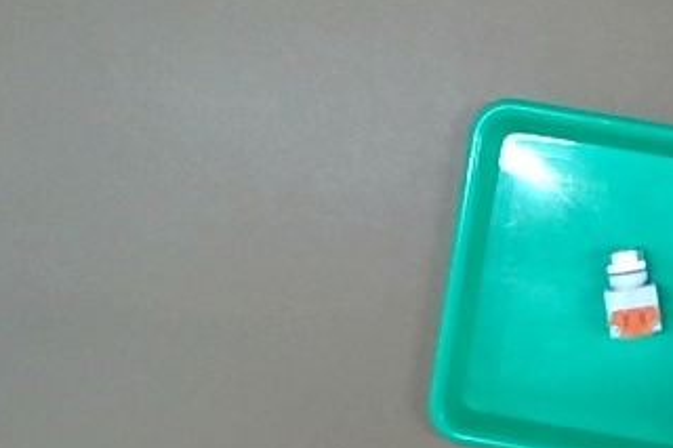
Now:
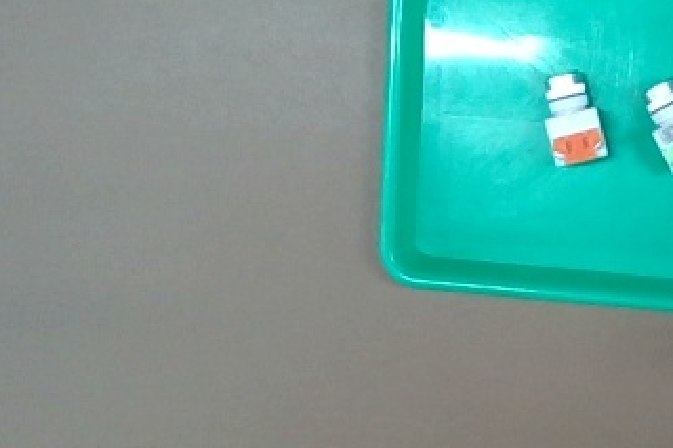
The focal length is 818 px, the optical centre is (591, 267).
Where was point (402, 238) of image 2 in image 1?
[452, 394]
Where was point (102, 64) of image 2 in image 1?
[176, 200]
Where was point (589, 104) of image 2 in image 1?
[649, 280]
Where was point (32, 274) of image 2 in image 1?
[74, 397]
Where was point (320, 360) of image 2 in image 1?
out of view
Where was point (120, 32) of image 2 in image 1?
[199, 172]
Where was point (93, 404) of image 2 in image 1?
out of view
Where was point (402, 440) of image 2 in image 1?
out of view
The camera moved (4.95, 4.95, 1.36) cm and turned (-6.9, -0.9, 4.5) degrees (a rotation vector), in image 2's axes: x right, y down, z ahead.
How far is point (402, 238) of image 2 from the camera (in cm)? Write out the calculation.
Match in image 1: (452, 394)
Lens distortion: small
Without the rotation = (452, 394) rotated by (6.9, 0.9, -4.5) degrees = (473, 304)
Parallax in x = 473 - 402 = 71 px
Pixels from centre = 473 - 591 = -118 px
Depth = (focal length · move right - pixels from centre · move ahead) / parallax = (818 · 4.95 - (-118) · 1.36) / 71 = (4049.1 - (-160.48)) / 71 = 4209.58 / 71 = 59.3 cm
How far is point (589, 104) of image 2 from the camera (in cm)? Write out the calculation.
Match in image 1: (649, 280)
Lens distortion: small
Without the rotation = (649, 280) rotated by (6.9, 0.9, -4.5) degrees = (659, 176)
Parallax in y = 176 - 104 = 72 px
Pixels from centre = 176 - 267 = -91 px
Depth = (focal length · move down - pixels from centre · move ahead) / parallax = (818 · 4.95 - (-91) · 1.36) / 72 = (4049.1 - (-123.76)) / 72 = 4172.86 / 72 = 58.0 cm
